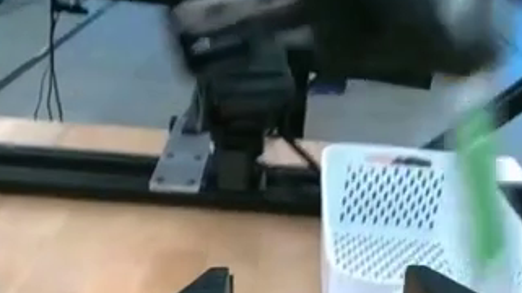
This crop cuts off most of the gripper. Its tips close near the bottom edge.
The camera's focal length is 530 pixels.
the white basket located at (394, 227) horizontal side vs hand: Right
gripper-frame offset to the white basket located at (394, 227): 0.113 m right / 0.151 m down / 0.375 m forward
